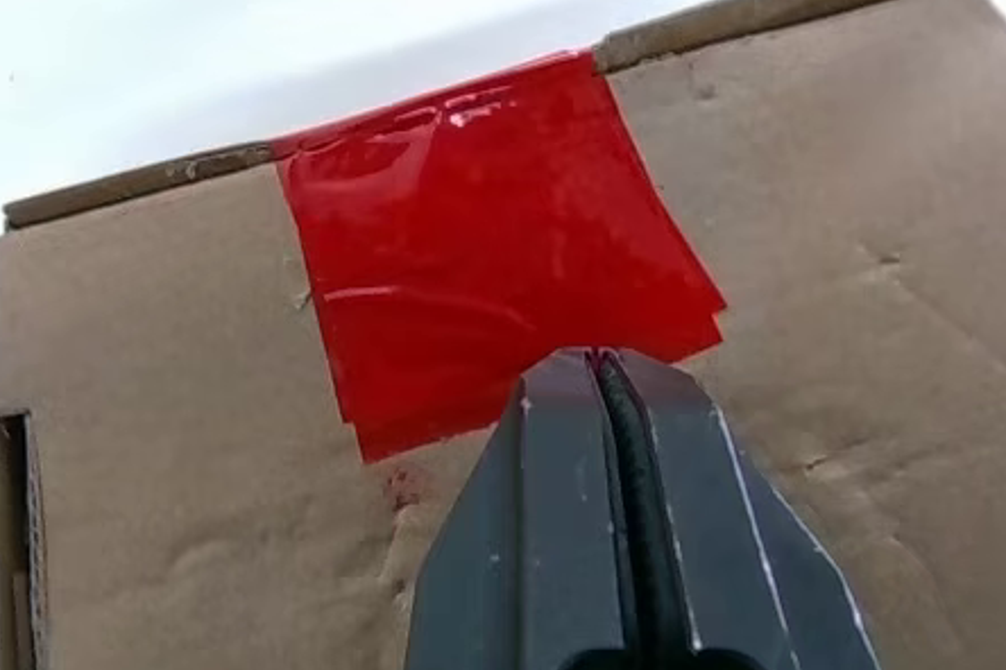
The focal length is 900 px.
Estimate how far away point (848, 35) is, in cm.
13.3
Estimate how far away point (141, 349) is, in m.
0.11
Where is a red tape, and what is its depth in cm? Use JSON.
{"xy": [481, 234], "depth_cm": 11.8}
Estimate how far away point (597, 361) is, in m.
0.09
